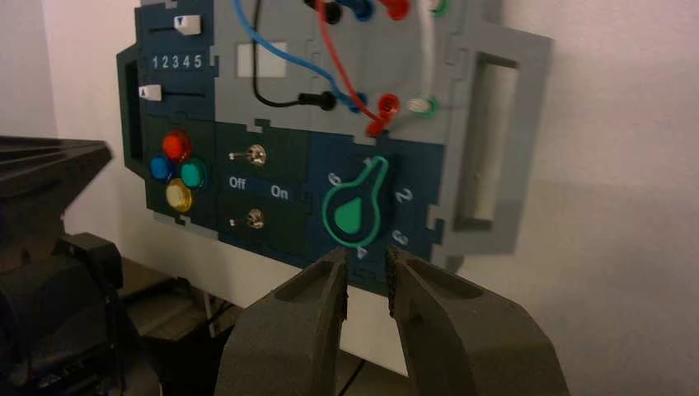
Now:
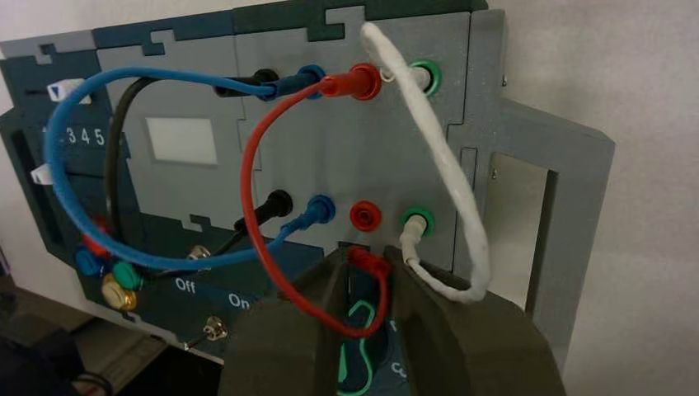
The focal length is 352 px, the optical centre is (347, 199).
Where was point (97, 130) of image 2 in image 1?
[198, 56]
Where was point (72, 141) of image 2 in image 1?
[175, 66]
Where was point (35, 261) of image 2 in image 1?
[90, 207]
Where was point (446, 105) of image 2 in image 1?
[450, 20]
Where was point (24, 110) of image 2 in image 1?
[142, 45]
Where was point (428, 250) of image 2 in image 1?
[429, 129]
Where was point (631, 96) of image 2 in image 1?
[591, 55]
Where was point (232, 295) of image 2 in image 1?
[274, 187]
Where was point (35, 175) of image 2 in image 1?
[141, 89]
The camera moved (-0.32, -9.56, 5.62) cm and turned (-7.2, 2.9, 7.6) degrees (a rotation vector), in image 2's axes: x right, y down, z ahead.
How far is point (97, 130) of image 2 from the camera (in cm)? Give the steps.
In image 1: (198, 56)
Lens distortion: small
Without the rotation = (198, 56) rotated by (7.2, -2.9, -7.6) degrees = (144, 22)
Shift in y = 22 − 130 = -108 px
Pixels from centre = 22 − 199 = -177 px
Depth = (focal length × move down − pixels from centre × move ahead) ÷ shift = (352 × (-9.56) − (-177) × 5.62) ÷ (-108) = (-3365.12 − (-994.74)) ÷ (-108) = -2370.38 ÷ (-108) = 21.9 cm
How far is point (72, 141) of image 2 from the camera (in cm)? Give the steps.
In image 1: (175, 66)
Lens distortion: small
Without the rotation = (175, 66) rotated by (7.2, -2.9, -7.6) degrees = (121, 36)
Shift in y = 36 − 141 = -105 px
Pixels from centre = 36 − 199 = -163 px
Depth = (focal length × move down − pixels from centre × move ahead) ÷ shift = (352 × (-9.56) − (-163) × 5.62) ÷ (-105) = (-3365.12 − (-916.06)) ÷ (-105) = -2449.06 ÷ (-105) = 23.3 cm
